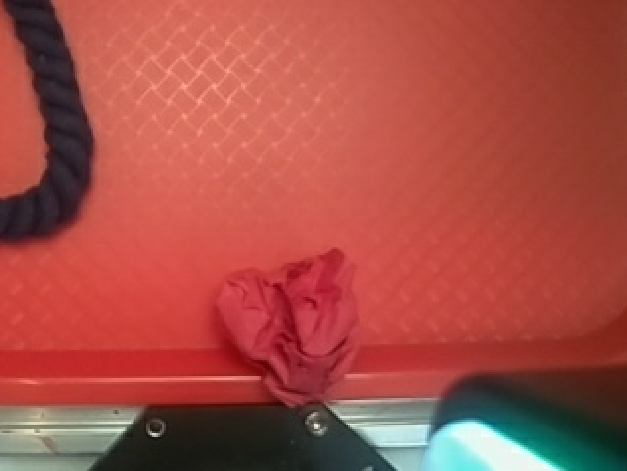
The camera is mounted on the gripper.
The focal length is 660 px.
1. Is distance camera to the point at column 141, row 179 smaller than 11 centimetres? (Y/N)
N
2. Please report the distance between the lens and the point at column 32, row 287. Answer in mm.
235 millimetres
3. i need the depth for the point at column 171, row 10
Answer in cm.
25 centimetres
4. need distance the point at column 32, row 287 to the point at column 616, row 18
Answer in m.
0.26 metres
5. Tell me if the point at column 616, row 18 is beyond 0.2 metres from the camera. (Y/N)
Y
